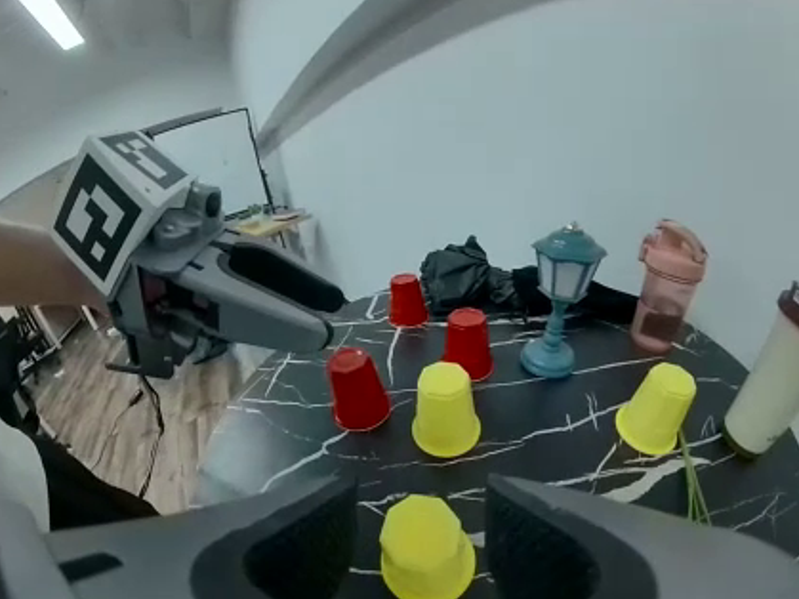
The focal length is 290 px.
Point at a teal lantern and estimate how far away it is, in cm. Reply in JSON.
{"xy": [567, 252], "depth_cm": 27.1}
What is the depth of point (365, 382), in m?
0.303
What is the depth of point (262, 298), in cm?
15.8
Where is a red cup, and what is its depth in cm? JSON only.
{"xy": [361, 399], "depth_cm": 30.8}
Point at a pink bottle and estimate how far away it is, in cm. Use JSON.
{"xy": [674, 256], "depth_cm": 30.3}
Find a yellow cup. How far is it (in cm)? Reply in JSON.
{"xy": [428, 557], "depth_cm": 14.2}
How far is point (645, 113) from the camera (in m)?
0.344
